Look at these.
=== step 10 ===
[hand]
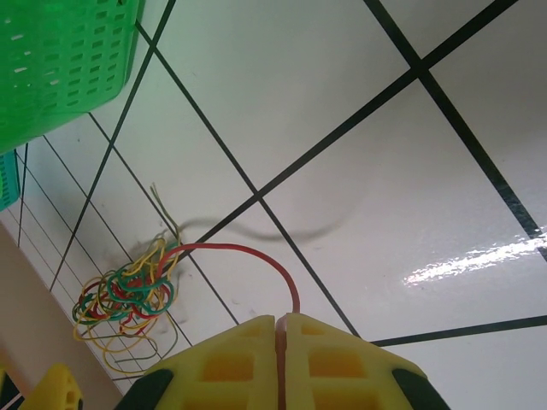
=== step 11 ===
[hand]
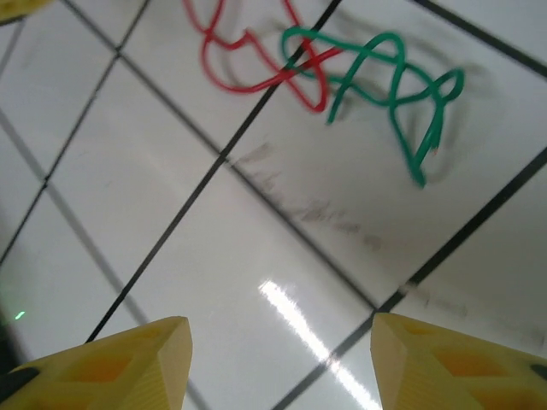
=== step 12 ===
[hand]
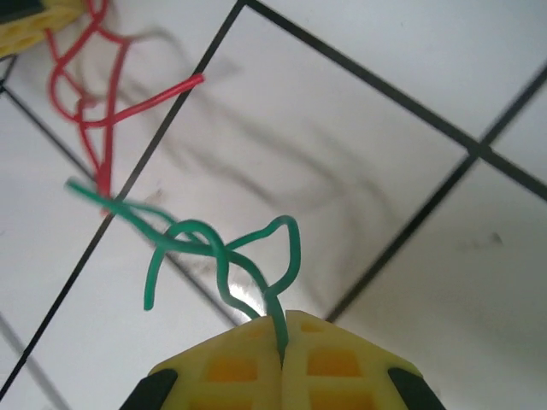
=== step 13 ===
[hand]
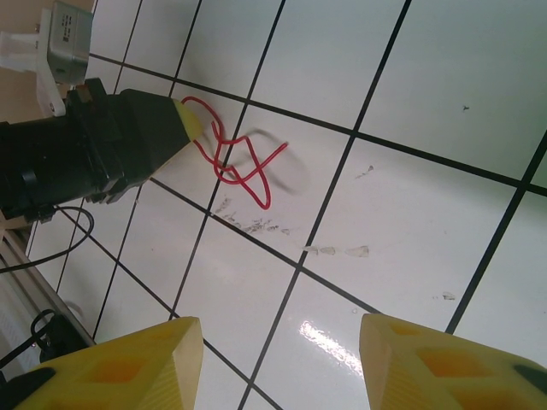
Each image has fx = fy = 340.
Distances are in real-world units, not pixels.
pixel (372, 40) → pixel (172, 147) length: 0.16 m
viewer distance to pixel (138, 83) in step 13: 0.36 m
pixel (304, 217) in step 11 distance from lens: 0.15 m
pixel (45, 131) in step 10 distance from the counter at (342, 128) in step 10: 0.15 m
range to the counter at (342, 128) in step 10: 0.14 m
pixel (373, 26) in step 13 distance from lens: 0.22 m
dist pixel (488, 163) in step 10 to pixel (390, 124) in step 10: 0.04 m
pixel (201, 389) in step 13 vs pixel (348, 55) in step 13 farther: Pixel (201, 389) in step 13
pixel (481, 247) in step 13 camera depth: 0.18 m
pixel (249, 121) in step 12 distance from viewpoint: 0.13 m
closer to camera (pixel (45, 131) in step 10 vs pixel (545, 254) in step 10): Pixel (545, 254) in step 10
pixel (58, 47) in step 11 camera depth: 0.22 m
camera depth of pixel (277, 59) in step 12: 0.12 m
